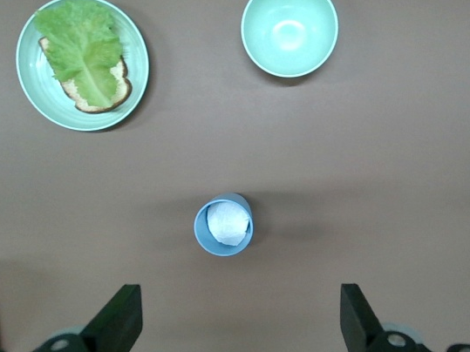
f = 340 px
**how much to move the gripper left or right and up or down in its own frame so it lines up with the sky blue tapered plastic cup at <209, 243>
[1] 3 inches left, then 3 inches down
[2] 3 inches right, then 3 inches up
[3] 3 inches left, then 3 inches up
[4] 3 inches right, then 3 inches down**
1

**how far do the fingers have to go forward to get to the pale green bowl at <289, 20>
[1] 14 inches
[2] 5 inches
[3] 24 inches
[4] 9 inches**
1

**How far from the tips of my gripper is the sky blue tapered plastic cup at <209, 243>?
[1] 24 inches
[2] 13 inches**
2

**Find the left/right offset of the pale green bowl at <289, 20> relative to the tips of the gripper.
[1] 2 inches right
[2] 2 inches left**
1

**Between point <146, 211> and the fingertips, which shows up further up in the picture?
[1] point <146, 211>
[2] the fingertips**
1

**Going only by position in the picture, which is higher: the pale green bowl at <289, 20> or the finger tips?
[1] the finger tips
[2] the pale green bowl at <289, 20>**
2

